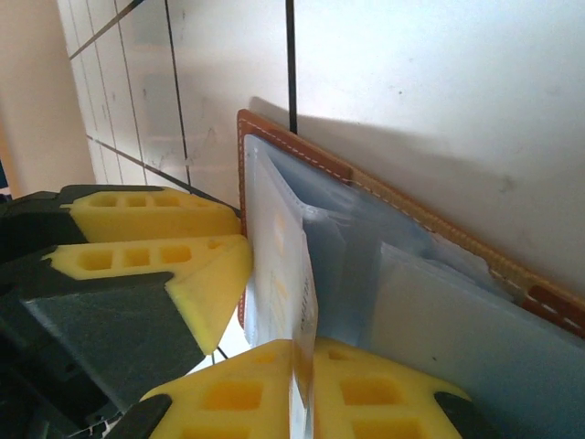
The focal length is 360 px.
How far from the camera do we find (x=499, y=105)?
61 millimetres

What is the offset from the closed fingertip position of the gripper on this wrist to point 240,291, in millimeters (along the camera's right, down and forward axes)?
(-21, -9, 41)

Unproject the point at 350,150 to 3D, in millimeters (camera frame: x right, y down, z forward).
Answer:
(15, -19, 93)

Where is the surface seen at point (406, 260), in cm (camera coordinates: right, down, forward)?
(2.3, 0.7, 7.2)

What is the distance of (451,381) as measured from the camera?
68mm

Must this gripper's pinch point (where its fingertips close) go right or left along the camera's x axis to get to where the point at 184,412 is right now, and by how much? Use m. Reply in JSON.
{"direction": "left", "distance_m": 0.020}

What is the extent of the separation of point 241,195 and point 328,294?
6.6 cm

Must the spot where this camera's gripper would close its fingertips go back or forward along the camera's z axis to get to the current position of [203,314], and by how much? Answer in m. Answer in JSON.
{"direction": "forward", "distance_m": 0.022}

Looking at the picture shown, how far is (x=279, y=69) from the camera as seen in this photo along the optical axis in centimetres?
11.0

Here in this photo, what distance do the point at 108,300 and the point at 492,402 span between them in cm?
9.3

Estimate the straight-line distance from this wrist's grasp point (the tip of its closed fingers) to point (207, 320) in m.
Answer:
0.039

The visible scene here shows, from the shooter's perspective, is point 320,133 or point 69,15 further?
point 69,15

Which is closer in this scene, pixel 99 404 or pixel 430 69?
pixel 430 69

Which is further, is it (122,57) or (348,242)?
(122,57)

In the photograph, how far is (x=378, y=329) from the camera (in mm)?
81

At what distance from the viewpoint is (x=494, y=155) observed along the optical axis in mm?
64

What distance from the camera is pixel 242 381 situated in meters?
0.069

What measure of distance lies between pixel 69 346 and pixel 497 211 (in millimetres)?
113

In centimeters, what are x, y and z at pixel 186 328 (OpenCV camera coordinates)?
(-3.3, 3.3, 11.4)

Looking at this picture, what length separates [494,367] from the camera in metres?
0.060

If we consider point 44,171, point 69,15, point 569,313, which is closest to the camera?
point 569,313

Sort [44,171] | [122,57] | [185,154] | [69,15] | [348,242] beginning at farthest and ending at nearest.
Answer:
[44,171], [69,15], [122,57], [185,154], [348,242]

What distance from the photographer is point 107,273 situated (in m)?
0.104

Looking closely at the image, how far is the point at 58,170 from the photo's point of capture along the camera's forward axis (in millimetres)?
541

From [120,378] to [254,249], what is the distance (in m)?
0.060

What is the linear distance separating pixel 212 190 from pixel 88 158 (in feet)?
1.560

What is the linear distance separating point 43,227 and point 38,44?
506 mm
